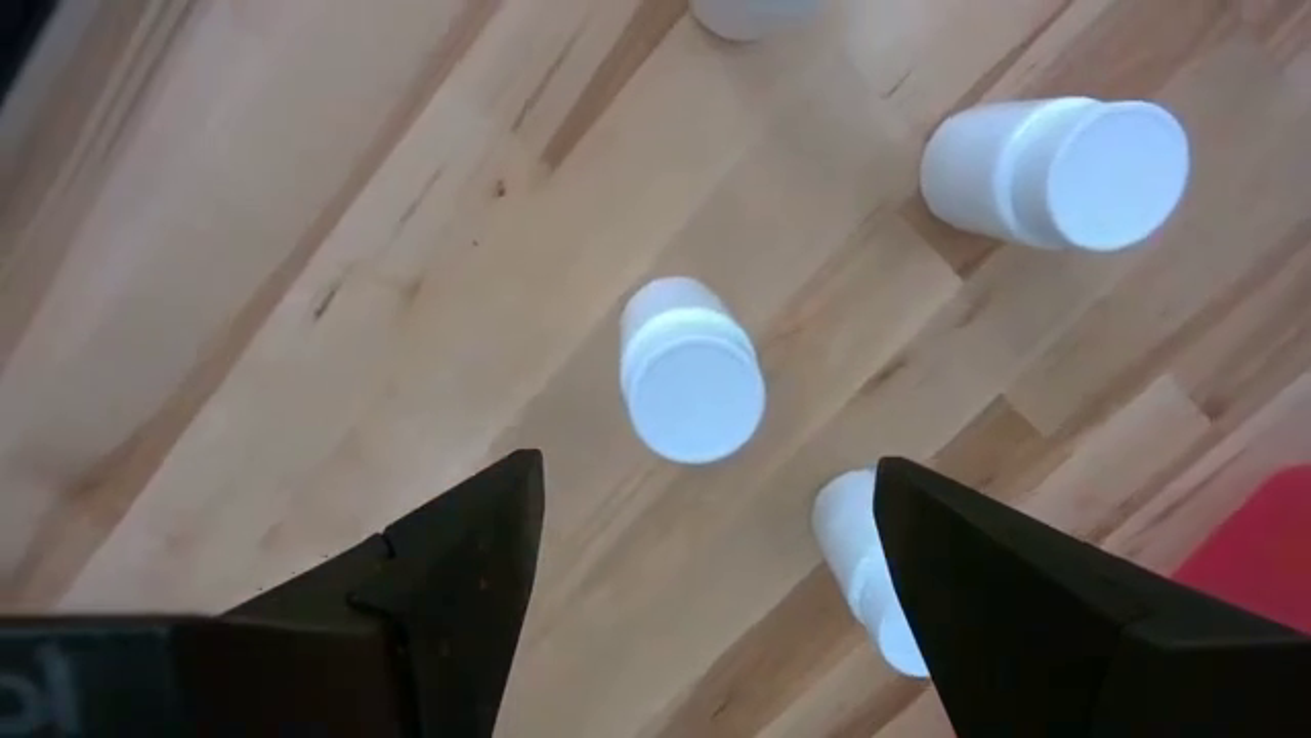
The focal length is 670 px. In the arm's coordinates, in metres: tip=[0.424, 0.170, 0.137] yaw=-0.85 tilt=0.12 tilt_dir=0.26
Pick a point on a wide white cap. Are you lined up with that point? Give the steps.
Wide white cap: pixel (689, 370)
Spot straight below the gripper: (688, 391)
Gap right in the image ≈ 0.000 m
Gap up in the image ≈ 0.006 m
Image right, in the arm's axes = (cos(yaw), sin(yaw)) = (cos(-0.85), sin(-0.85)) = (0.660, -0.751)
Image up, in the arm's axes = (-sin(yaw), cos(yaw)) = (0.751, 0.660)
Move = gap right * image right + gap up * image up = 0.000 * (0.660, -0.751) + 0.006 * (0.751, 0.660) = (0.005, 0.004) m
Goal = tip + move = (0.424, 0.170) + (0.005, 0.004) = (0.429, 0.174) m
Distance to move = sqrt(0.005^2 + 0.004^2) = 0.006 m
Lined up (within 0.02 m)? 0.006 < 0.02, so yes
